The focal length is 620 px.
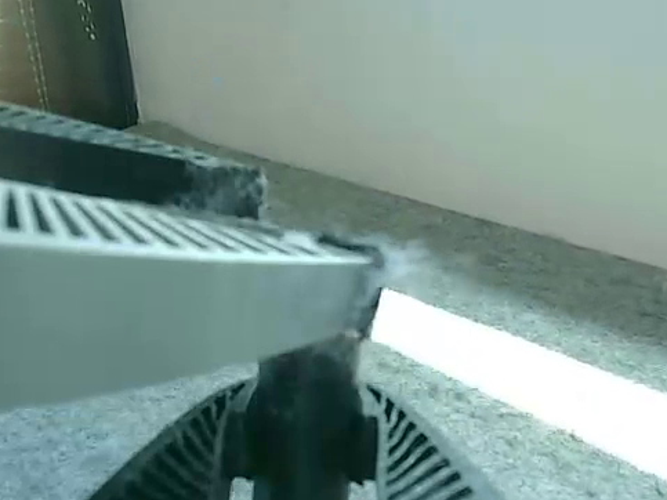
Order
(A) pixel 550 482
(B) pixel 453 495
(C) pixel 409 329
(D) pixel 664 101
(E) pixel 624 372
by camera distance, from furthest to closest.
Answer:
(D) pixel 664 101
(C) pixel 409 329
(E) pixel 624 372
(A) pixel 550 482
(B) pixel 453 495

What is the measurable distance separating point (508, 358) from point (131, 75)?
58.4 cm

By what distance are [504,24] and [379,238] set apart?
179mm

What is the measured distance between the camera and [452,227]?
1.660 feet

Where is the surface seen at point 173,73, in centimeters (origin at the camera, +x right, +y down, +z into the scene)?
(-17.8, -19.5, 70.5)

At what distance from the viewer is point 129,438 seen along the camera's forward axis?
0.979ft

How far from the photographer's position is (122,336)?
7.0cm

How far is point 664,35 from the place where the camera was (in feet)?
1.301

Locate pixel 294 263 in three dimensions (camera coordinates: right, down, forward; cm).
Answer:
(-0.5, 0.2, 8.5)

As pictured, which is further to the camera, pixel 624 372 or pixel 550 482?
pixel 624 372

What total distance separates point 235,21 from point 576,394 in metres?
0.475

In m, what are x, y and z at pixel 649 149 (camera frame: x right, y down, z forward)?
(0.215, -0.068, 0.426)

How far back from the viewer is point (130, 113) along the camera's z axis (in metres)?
0.762

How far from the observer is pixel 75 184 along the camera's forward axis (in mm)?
119

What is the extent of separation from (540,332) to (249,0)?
0.415 meters

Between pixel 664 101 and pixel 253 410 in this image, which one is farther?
pixel 664 101

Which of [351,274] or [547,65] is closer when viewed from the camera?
[351,274]

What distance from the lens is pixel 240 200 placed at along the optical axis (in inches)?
5.16

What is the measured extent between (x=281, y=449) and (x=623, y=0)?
15.92 inches

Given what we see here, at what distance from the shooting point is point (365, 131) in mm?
568

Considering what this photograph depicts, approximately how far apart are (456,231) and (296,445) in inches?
16.17

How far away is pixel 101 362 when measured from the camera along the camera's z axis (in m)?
0.069

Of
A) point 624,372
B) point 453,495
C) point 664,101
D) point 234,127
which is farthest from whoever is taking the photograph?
point 234,127
